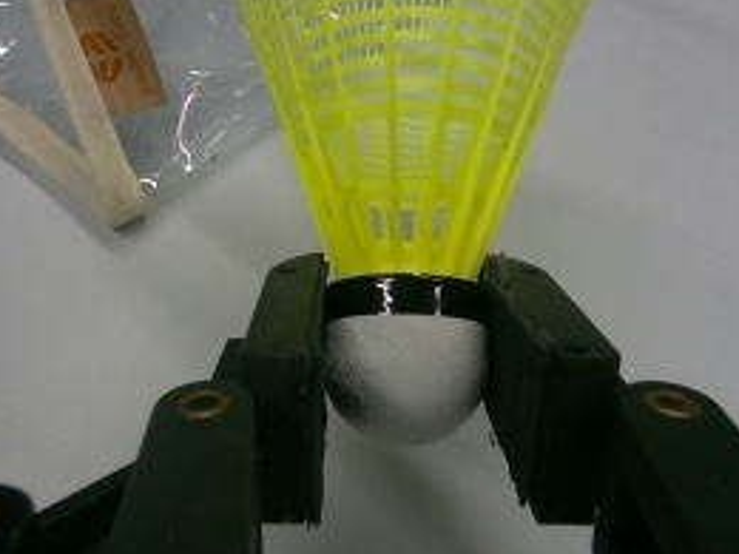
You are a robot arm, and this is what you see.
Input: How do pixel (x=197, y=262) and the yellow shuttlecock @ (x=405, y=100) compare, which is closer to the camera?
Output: The nearer one is the yellow shuttlecock @ (x=405, y=100).
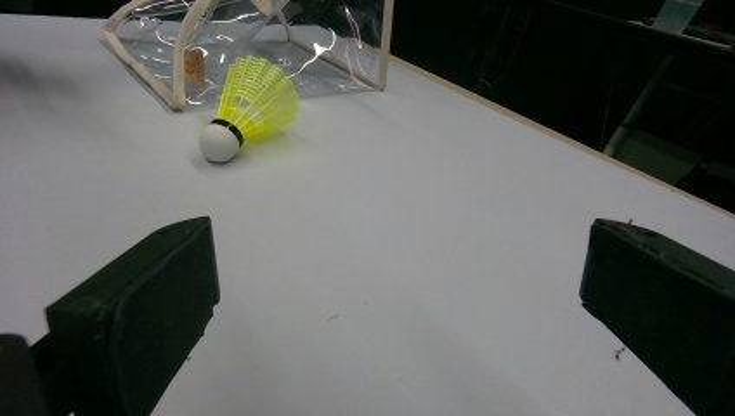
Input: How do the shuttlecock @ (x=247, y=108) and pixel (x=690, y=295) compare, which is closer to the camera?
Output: The nearer one is pixel (x=690, y=295).
